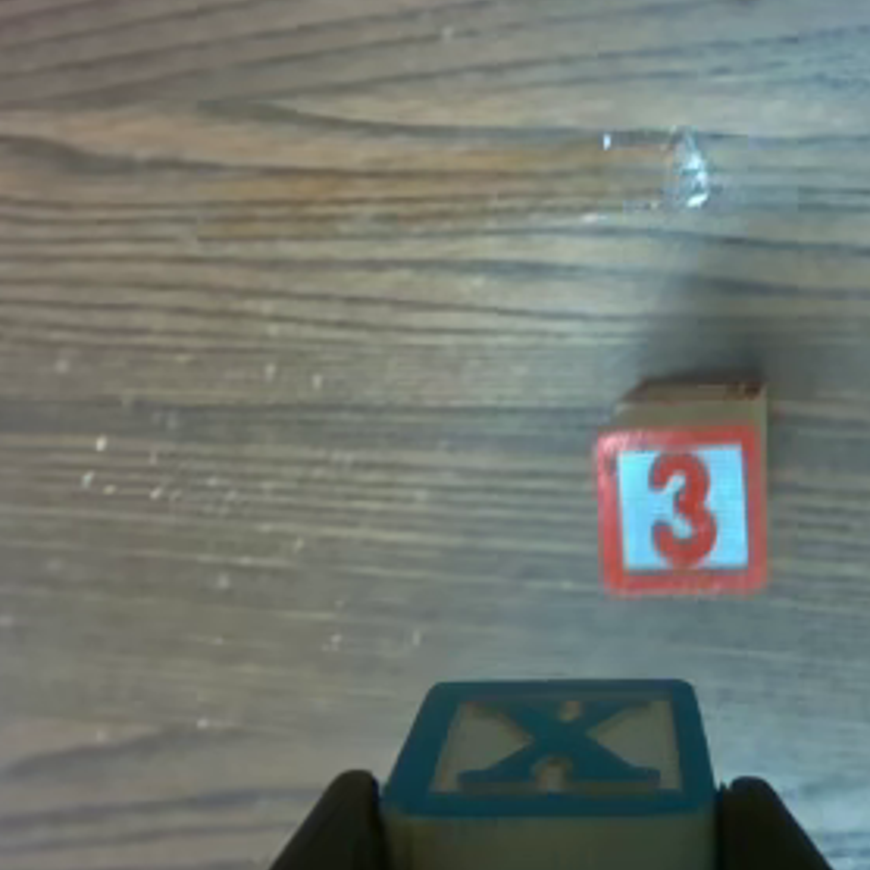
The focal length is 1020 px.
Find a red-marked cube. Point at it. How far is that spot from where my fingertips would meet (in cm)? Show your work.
Where the fingertips would meet: at (586, 831), depth ~ 9.5 cm
Red-marked cube: at (677, 458), depth ~ 17.6 cm
Forward = object depth - fingertip depth = 17.6 - 9.5 = 8.1 cm
Right of the fingertips ~ 1.6 cm
Down from the fingertips ~ -3.5 cm
Straight-line distance = sqrt(forward**2 + right**2 + down**2) = sqrt(8.1**2 + 1.6**2 + (-3.5)**2) = 9.0 cm
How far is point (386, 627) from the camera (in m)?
0.26
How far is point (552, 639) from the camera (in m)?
0.26
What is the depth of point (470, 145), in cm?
23.6
